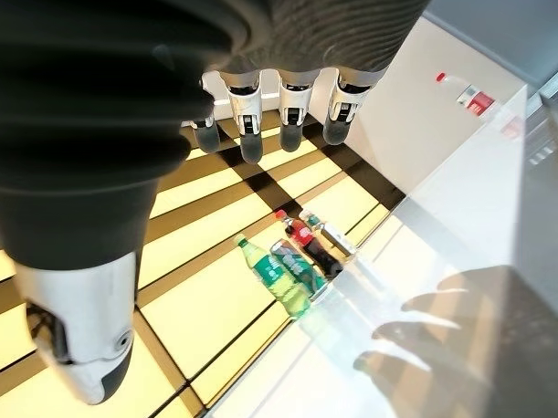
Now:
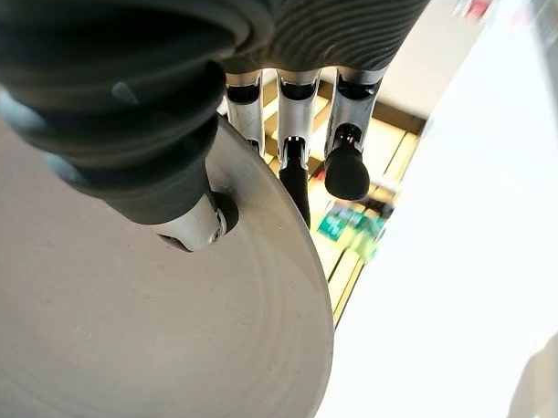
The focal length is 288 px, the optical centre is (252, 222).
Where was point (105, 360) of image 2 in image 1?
out of view
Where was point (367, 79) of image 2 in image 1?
on the gripper
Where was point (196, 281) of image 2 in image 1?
out of view
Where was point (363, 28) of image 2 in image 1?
on the gripper
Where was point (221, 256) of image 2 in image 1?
out of view
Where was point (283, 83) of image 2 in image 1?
on the gripper
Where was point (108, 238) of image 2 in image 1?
out of view
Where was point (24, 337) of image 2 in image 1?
out of view
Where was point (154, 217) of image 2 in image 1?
on the gripper
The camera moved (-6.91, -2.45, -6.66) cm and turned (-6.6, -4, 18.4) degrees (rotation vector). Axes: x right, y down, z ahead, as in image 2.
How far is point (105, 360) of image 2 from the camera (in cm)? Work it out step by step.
Same point in image 1: out of view, so can't triangulate
Depth ≈ 16.0 cm
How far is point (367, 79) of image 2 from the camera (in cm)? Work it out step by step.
Same point in image 1: it moves with the camera, so can't triangulate
Depth ≈ 11.0 cm
